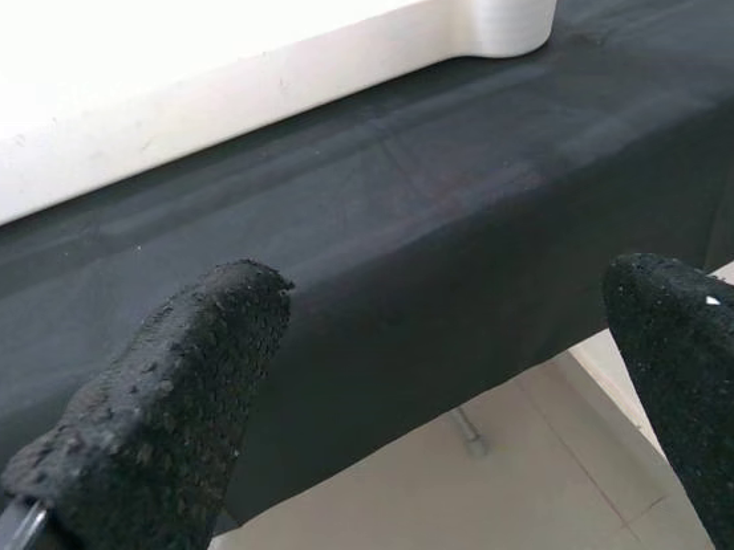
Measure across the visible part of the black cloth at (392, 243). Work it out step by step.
Physical size ≈ 13.3 cm
Endpoints: (327, 107), (467, 397)
Apparent size = √((467 − 327)² + (397 − 107)²) = 322 px
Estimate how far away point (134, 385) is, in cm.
6.1
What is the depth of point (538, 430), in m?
0.824
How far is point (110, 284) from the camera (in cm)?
17.5
